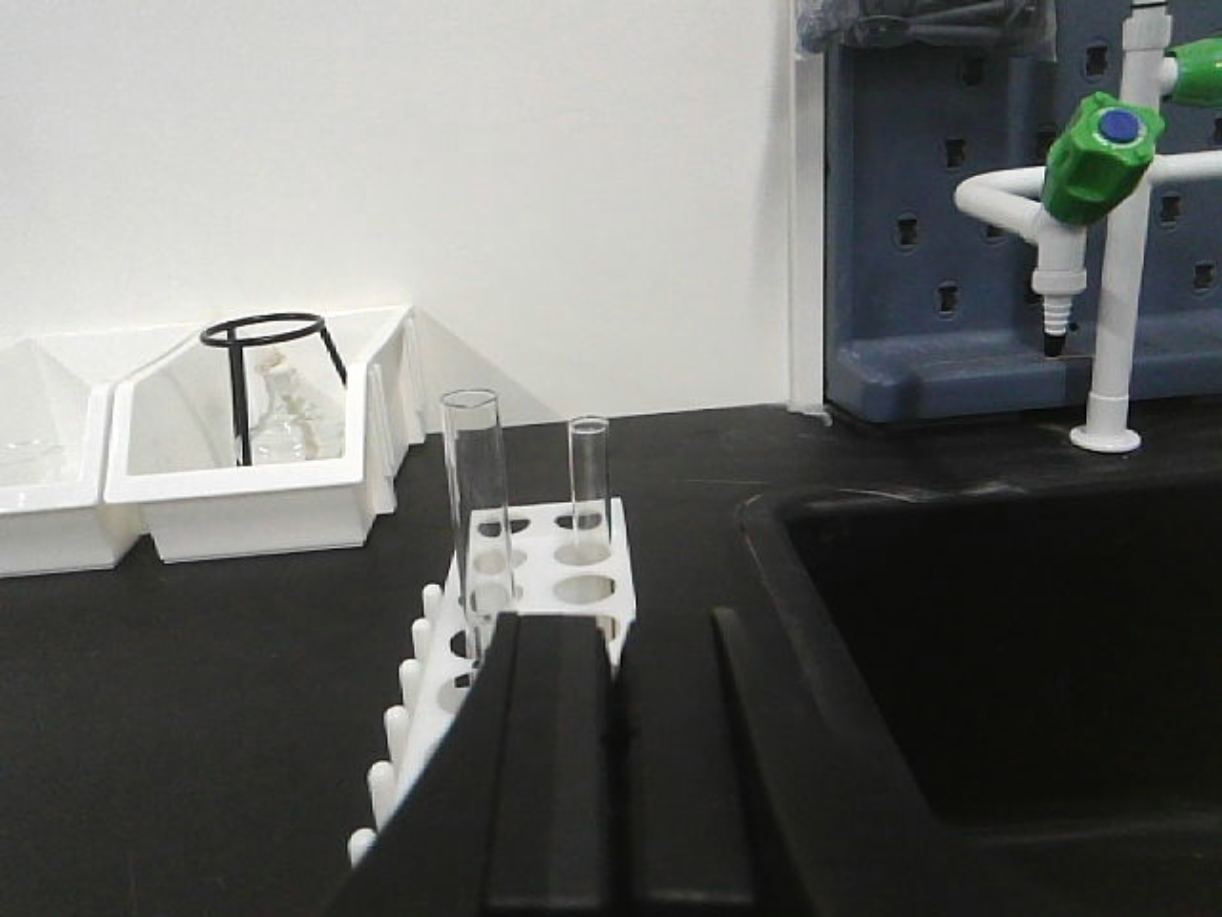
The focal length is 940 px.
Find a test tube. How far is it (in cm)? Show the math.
Location: (587, 430)
Endpoints: (588, 417), (588, 562)
Size in pixels = 562 - 417 = 145 px
Real size ≈ 5.5 cm
Distance from the camera = focal length * real size / size in pixels = 940 * 5.5 / 145 = 35.7 cm
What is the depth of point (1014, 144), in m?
0.722
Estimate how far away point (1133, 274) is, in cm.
62.4
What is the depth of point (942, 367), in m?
0.708
